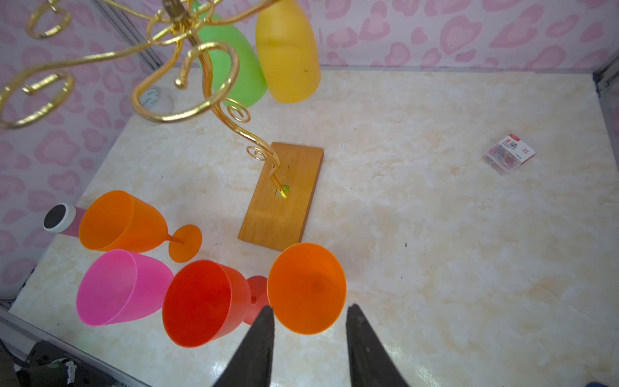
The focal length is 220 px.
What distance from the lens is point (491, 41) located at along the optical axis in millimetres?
458

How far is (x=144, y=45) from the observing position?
16.6 cm

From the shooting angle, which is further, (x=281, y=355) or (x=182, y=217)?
(x=182, y=217)

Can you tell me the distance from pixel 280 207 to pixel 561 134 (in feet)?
1.758

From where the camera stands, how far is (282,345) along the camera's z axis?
1.159 ft

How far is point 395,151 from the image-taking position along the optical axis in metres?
0.447

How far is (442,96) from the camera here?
0.476 m

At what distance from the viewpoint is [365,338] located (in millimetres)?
73

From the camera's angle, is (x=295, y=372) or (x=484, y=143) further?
(x=484, y=143)

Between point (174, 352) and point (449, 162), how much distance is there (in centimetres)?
59.9

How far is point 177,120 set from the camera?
9.8cm

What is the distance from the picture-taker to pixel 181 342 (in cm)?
22.4

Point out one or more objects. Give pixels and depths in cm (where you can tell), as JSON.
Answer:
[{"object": "orange glass", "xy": [306, 287]}, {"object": "small packet", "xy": [510, 152], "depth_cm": 37.7}]

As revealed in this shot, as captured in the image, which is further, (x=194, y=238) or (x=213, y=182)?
(x=213, y=182)

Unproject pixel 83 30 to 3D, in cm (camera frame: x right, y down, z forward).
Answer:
(-60.3, -41.4, 58.3)

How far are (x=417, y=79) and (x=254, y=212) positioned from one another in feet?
1.532

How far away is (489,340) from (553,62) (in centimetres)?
55.1

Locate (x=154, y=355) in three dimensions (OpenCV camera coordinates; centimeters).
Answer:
(-27.0, 26.5, 38.1)
